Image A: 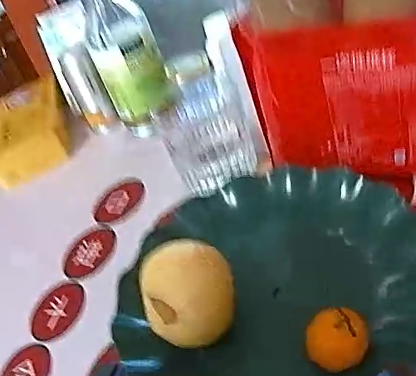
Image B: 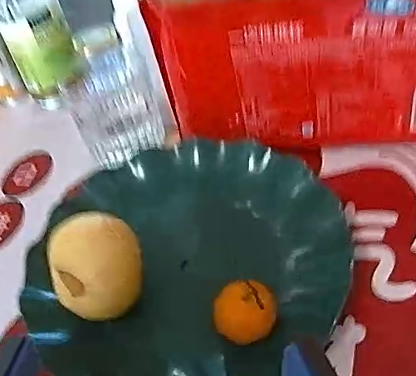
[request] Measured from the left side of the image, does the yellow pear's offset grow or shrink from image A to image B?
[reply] shrink
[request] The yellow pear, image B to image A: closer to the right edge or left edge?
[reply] right edge
